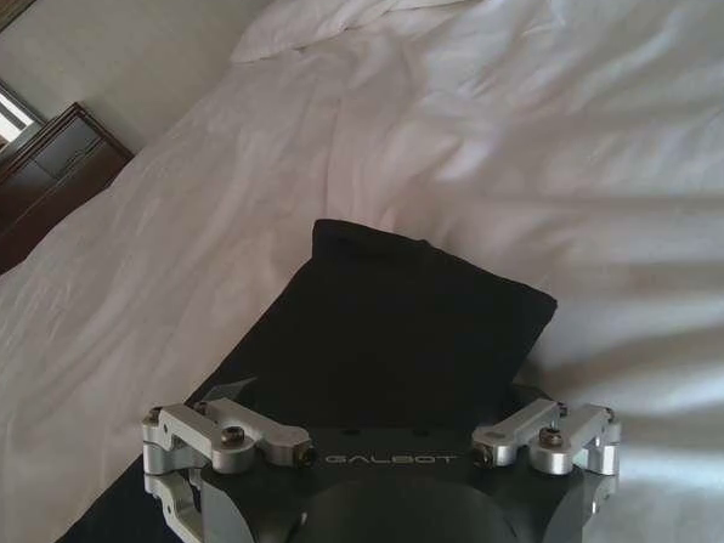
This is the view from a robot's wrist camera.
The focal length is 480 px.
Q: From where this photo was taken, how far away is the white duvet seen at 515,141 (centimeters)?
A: 31.8 centimeters.
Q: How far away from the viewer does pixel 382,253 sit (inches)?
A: Around 10.6 inches.
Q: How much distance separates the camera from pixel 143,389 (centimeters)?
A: 40.4 centimeters or so.
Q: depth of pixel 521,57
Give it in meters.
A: It's 0.396 meters away.
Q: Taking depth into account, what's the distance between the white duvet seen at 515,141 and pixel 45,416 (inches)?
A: approx 19.1 inches
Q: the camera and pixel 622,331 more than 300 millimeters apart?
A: No
